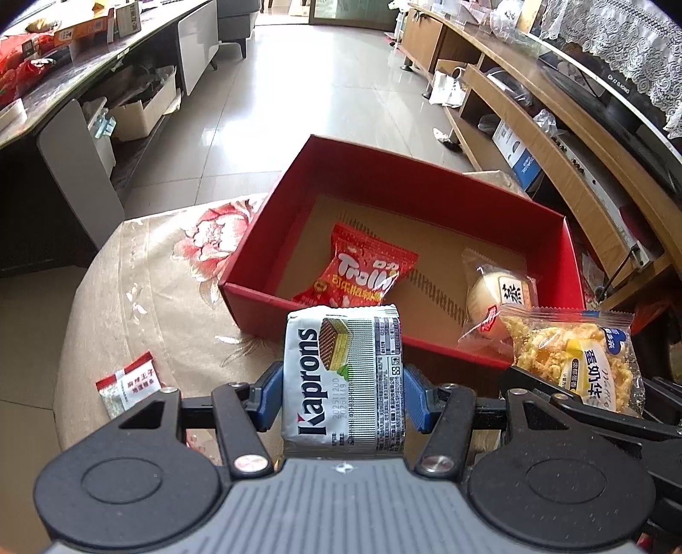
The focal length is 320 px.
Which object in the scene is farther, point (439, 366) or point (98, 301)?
point (98, 301)

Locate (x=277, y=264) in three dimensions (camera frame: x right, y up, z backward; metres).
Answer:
(-0.058, 0.028, -0.274)

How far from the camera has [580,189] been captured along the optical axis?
1.303 feet

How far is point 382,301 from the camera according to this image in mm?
246

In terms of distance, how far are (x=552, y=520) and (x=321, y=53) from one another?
5.955 feet

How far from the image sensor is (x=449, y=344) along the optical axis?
0.26 m

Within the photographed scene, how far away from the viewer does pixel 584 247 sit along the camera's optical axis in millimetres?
583

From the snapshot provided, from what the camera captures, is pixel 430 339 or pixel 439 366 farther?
pixel 430 339

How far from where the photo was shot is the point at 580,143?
0.45 metres

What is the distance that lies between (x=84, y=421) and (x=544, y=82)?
0.92 m

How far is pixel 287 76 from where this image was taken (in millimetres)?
1081

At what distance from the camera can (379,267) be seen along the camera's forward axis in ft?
0.86

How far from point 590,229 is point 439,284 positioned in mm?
340

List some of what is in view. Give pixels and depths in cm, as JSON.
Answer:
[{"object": "beige floral tablecloth", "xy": [148, 277], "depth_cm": 25.4}, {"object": "red box", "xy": [324, 170], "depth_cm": 30.1}, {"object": "red Trolli packet", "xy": [362, 273], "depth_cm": 26.3}, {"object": "small red-and-white sachet", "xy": [127, 383], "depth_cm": 20.0}]

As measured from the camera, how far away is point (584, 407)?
9.1 centimetres

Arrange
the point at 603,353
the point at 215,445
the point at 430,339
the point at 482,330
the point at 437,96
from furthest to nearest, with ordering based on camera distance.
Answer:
the point at 437,96, the point at 430,339, the point at 482,330, the point at 215,445, the point at 603,353

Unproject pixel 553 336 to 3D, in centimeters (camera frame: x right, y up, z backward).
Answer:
(10.5, -2.0, -13.3)
